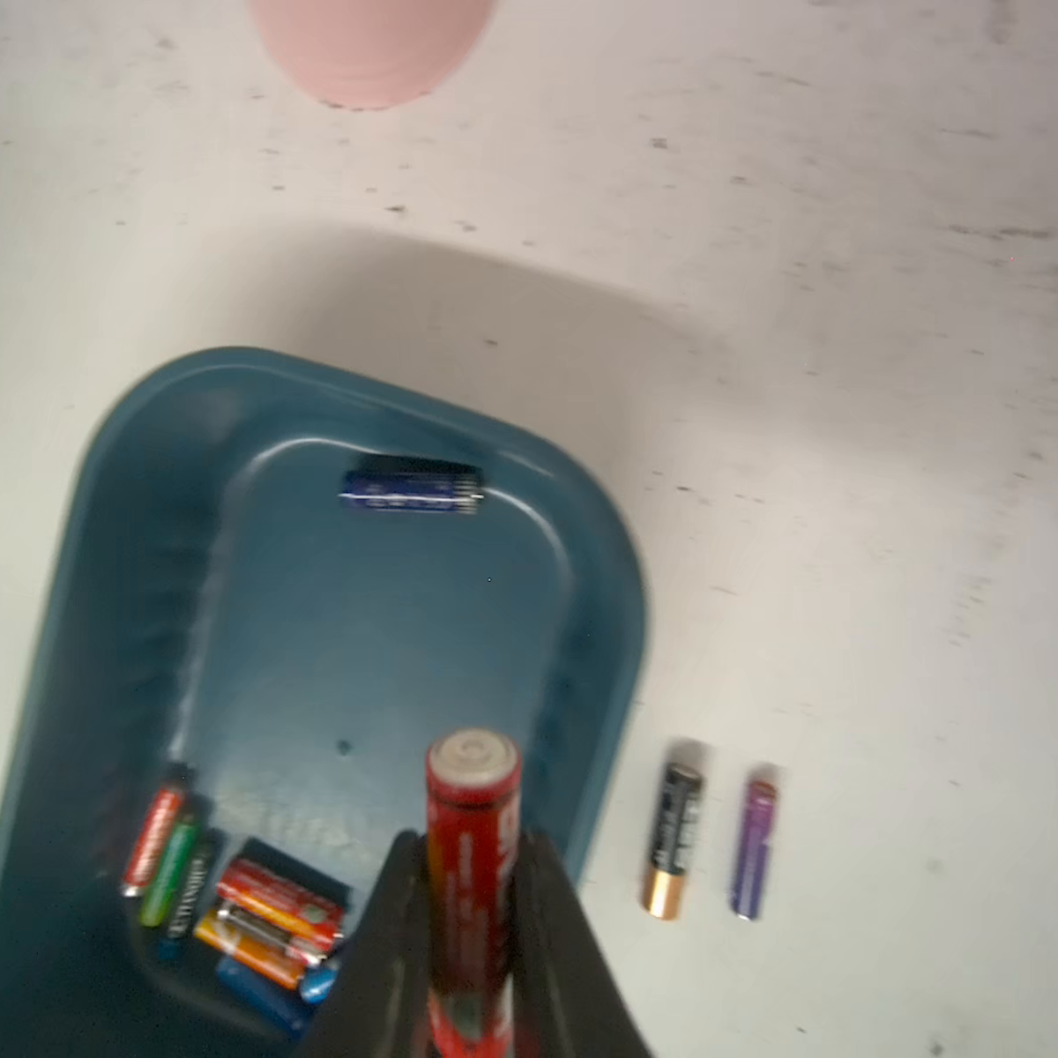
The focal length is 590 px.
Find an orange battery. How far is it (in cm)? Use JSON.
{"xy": [217, 935], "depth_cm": 22.3}
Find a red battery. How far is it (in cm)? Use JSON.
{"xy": [469, 758], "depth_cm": 8.2}
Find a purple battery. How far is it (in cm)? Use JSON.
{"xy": [763, 795], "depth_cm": 20.7}
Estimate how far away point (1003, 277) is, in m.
0.201
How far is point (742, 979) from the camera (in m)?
0.218
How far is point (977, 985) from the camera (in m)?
0.211
